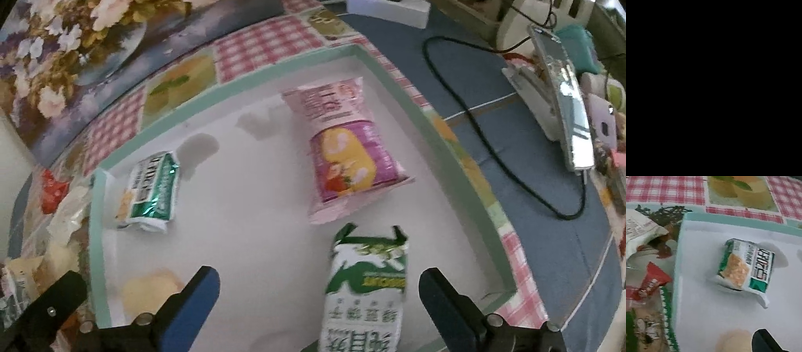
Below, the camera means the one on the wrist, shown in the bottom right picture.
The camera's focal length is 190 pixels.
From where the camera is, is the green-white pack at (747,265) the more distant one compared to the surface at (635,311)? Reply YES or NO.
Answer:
YES
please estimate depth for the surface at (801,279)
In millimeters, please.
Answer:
236 millimeters
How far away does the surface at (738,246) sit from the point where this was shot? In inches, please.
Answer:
8.0 inches
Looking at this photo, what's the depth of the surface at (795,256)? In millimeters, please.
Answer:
252 millimeters
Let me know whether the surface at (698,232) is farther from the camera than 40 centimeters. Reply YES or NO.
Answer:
NO
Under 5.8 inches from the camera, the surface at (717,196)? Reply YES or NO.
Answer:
NO
